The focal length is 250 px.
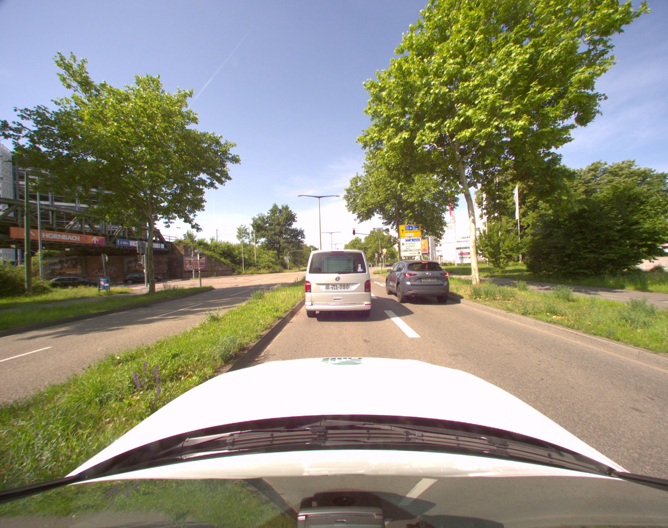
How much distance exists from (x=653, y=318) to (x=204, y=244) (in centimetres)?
5668

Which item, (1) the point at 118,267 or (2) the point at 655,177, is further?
(2) the point at 655,177

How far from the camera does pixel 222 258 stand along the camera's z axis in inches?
2000

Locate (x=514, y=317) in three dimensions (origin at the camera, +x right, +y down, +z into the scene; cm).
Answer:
(463, 142, 658)

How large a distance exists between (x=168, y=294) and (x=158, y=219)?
7512mm

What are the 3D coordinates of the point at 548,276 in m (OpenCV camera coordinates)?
(13.84, 0.89, 16.51)

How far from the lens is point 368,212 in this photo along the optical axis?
25.8m

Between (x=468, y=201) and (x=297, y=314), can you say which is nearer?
(x=297, y=314)

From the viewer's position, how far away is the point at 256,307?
7.44 m

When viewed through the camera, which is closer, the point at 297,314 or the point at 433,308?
the point at 297,314

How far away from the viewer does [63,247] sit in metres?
33.1

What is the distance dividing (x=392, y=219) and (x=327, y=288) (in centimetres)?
2261

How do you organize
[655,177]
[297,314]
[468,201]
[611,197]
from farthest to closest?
[655,177], [611,197], [468,201], [297,314]

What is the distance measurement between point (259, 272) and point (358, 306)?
50548 millimetres

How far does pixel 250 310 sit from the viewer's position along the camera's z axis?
7.15 m

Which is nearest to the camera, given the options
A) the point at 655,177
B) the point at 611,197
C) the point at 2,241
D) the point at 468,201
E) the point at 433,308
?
the point at 433,308

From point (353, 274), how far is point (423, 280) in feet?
11.0

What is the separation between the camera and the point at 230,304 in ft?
34.7

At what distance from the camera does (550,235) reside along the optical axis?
50.9 feet

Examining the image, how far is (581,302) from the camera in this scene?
312 inches

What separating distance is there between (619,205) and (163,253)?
183 ft

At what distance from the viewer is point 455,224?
3826 centimetres

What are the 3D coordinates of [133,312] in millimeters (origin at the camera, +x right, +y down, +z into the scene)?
(-8342, 2024, 10182)
